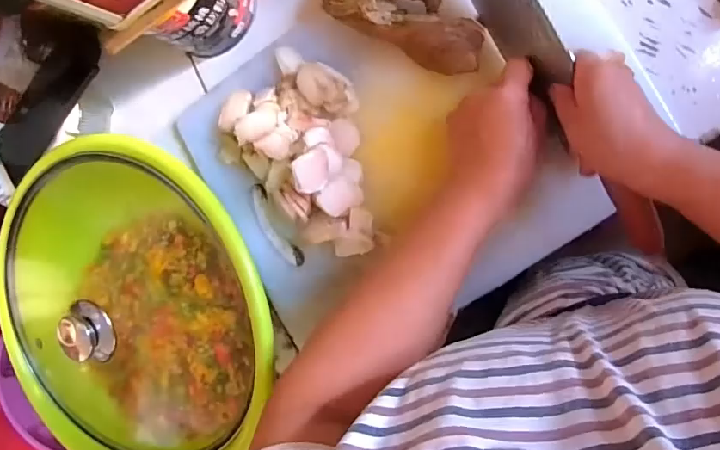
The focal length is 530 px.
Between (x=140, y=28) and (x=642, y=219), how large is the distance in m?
0.42

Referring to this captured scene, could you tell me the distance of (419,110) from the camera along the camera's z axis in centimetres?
46.6

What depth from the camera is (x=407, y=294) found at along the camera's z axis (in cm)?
35.4

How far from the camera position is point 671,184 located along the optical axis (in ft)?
0.96

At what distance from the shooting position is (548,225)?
0.45 metres

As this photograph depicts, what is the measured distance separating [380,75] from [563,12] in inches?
7.12

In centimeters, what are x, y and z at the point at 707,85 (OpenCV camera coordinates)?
(32.6, -13.0, 40.8)

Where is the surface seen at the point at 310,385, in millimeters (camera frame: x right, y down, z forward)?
(-33, 104, 334)

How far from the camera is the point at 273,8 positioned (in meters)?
0.49

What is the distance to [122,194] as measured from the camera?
56.6 cm

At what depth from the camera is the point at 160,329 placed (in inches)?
19.96

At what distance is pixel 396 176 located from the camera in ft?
1.54

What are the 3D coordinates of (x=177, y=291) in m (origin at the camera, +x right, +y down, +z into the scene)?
(-0.181, 0.067, 0.502)

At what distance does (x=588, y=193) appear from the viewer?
0.45m
